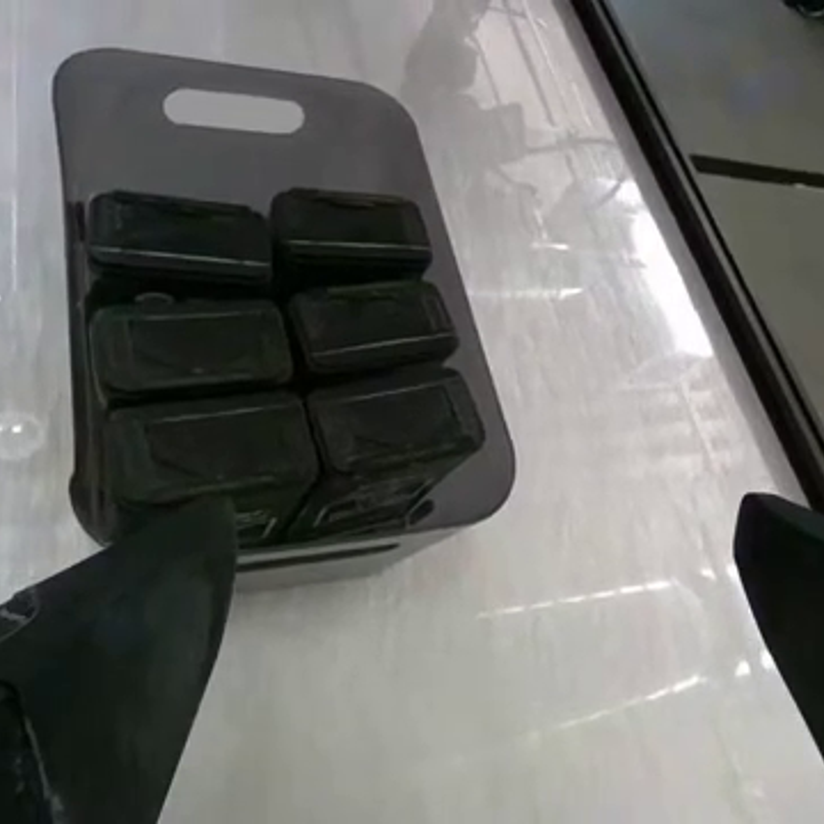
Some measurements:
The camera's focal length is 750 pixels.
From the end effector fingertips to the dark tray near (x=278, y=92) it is 26 centimeters.
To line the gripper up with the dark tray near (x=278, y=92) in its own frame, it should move 8 centimeters left and 7 centimeters up.
